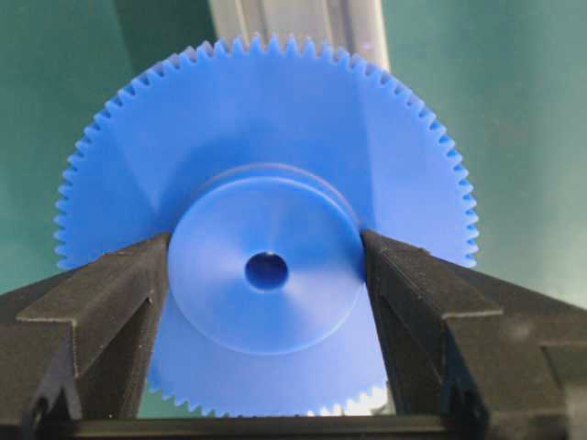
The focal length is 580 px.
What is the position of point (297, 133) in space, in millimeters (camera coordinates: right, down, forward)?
(4, -22, 158)

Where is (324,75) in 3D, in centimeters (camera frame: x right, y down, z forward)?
(1.1, -3.7, 15.2)

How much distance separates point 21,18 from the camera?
0.764 feet

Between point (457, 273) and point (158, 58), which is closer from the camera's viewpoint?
point (457, 273)

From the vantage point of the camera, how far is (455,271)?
0.120 meters

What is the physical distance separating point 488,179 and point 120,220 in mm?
159

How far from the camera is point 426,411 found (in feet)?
0.389

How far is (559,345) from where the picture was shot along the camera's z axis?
88mm

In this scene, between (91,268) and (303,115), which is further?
(303,115)

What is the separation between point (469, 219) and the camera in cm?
16.5

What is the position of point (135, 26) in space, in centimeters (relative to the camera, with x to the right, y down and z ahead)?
(-5.9, -7.6, 23.1)

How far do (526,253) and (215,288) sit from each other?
165 mm

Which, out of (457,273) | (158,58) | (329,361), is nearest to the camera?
(457,273)

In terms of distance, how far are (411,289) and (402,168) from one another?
0.052 meters

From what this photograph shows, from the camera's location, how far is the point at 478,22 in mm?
223

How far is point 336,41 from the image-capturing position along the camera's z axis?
8.75 inches

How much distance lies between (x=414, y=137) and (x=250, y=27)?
9.2 cm

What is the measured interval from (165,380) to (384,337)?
2.96 inches

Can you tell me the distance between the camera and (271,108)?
0.155 m

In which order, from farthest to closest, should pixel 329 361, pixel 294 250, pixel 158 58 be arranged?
pixel 158 58
pixel 329 361
pixel 294 250

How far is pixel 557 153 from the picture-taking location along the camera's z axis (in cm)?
24.3

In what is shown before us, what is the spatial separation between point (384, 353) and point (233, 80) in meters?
0.079

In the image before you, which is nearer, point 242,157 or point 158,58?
point 242,157
